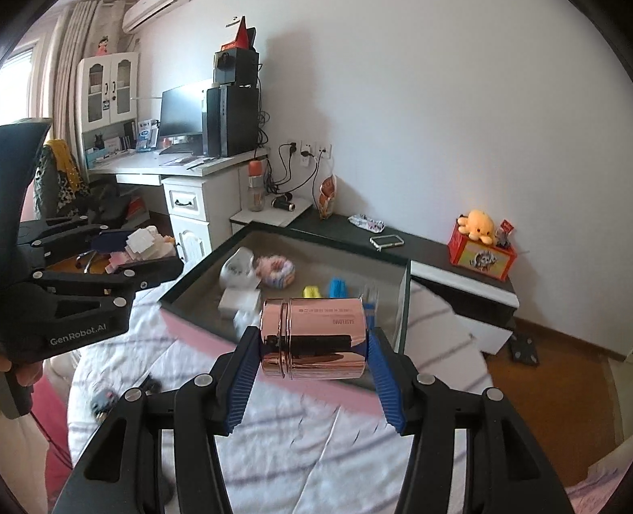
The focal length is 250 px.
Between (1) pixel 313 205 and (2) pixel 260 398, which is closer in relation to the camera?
(2) pixel 260 398

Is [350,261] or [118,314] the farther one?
[350,261]

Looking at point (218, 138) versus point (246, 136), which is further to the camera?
point (246, 136)

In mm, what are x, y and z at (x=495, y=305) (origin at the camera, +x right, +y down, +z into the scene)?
(846, 215, 938)

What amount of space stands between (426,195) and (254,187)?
850mm

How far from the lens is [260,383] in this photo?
23.5 centimetres

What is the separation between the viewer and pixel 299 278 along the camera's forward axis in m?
0.382

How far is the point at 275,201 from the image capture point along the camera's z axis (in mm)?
1246

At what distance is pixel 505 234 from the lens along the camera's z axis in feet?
3.300

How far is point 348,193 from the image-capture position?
50.78 inches

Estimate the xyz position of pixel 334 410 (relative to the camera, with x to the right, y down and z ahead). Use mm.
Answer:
(19, 153, 216)

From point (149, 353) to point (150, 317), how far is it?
62mm

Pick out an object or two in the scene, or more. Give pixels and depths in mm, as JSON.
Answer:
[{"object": "shiny copper tin", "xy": [314, 339], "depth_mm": 104}]

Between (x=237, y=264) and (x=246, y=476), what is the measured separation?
0.260 m

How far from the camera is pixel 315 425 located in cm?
20.0

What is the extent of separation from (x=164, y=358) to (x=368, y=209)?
1.211 m

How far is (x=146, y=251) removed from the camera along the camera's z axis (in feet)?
0.461

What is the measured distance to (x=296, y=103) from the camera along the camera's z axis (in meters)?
1.134
